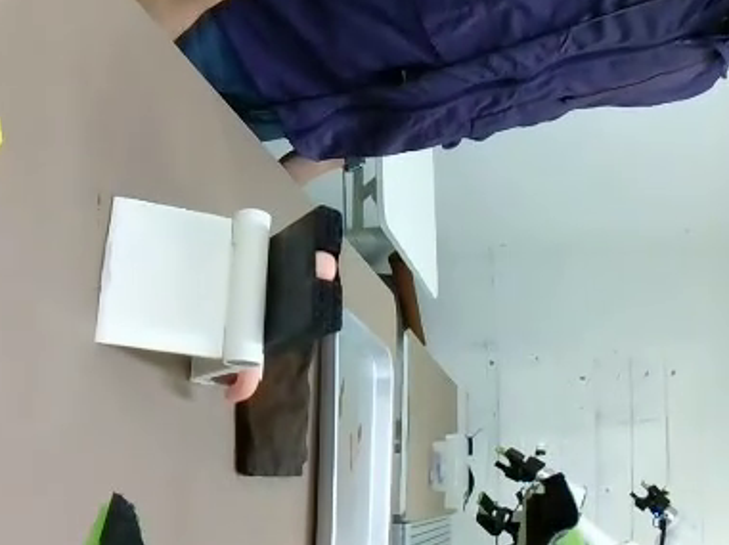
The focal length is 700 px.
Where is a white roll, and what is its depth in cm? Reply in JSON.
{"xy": [249, 226], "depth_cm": 48.4}
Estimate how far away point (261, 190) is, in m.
0.720
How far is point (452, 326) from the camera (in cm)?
419.4
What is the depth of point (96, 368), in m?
0.441
